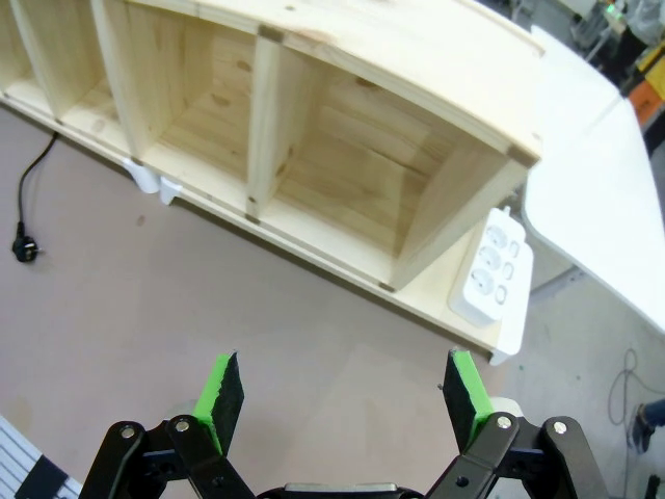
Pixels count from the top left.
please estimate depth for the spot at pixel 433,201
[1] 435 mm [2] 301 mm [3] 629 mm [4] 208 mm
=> [1] 435 mm
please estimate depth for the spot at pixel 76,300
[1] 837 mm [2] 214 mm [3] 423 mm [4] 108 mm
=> [3] 423 mm
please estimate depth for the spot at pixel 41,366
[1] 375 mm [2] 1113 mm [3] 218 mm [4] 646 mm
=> [1] 375 mm
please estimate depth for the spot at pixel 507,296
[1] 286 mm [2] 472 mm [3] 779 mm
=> [2] 472 mm
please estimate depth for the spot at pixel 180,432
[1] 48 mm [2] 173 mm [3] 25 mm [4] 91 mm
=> [4] 91 mm
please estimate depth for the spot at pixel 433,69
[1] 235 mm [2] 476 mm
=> [1] 235 mm
